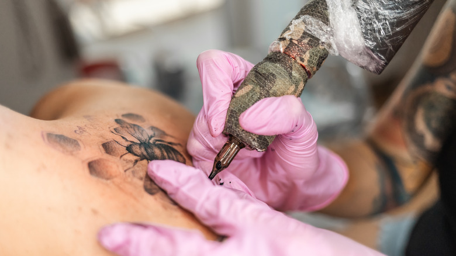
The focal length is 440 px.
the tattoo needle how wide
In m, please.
It measures about 0.010 meters.
